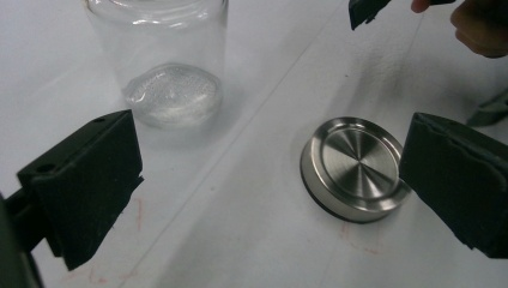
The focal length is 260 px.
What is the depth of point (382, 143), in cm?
18.4
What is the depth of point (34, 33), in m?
0.220
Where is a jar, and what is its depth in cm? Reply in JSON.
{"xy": [163, 35], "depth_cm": 22.3}
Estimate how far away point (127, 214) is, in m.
0.153
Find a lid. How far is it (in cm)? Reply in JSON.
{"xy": [357, 189], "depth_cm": 16.1}
